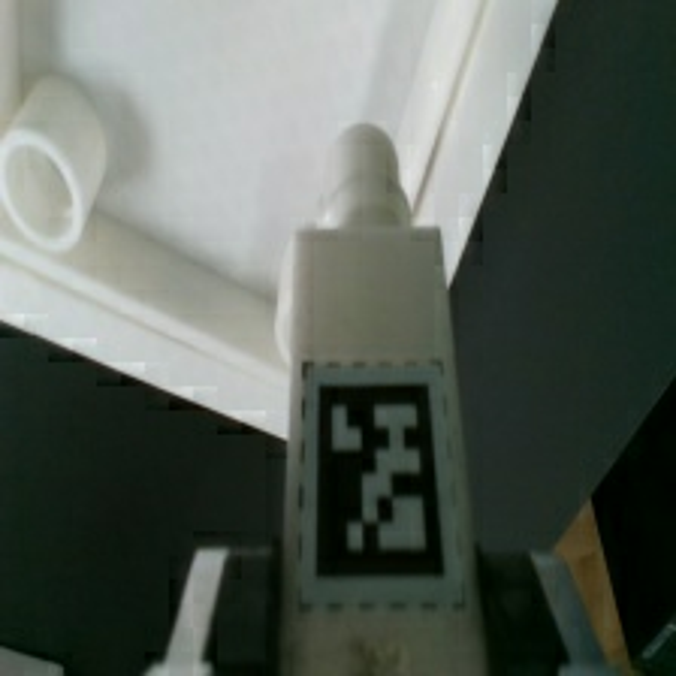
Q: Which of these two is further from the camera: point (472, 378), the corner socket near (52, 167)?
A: Point (472, 378)
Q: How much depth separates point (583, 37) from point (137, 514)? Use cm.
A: 13.3 centimetres
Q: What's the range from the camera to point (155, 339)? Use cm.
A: 22.1 centimetres
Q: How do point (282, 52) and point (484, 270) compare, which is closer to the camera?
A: Point (282, 52)
